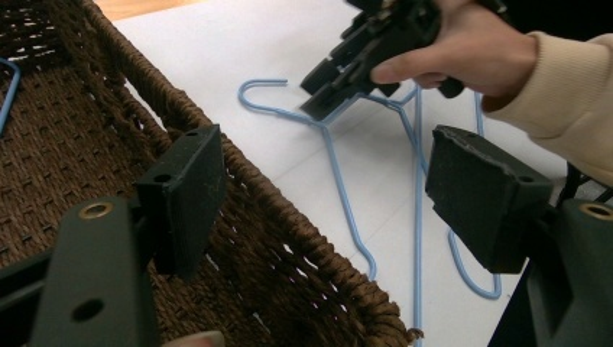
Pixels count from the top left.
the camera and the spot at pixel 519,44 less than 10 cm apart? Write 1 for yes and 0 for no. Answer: 0
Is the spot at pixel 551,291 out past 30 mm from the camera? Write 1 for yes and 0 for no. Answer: 1
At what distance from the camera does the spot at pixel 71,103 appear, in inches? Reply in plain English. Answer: The depth of the spot at pixel 71,103 is 11.0 in.
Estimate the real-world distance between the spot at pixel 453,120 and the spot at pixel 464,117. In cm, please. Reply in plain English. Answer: Straight-line distance, the spot at pixel 453,120 to the spot at pixel 464,117: 2.1 cm.
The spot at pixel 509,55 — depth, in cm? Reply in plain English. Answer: The distance from the camera to the spot at pixel 509,55 is 23.6 cm.
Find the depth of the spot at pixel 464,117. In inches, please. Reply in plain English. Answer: The spot at pixel 464,117 is at a depth of 15.1 in.
